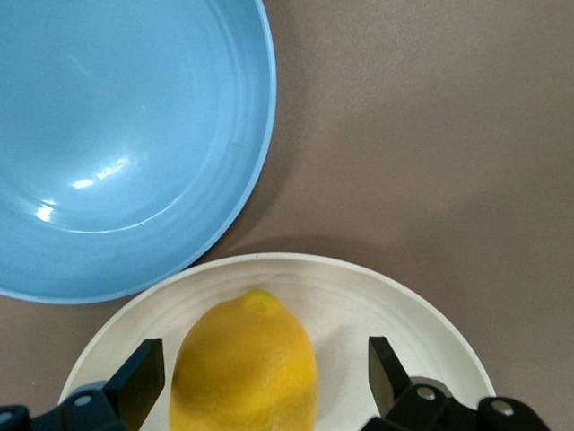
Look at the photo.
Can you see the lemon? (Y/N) Y
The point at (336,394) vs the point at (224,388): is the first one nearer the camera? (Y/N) N
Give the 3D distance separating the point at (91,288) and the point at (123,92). approximately 96 mm
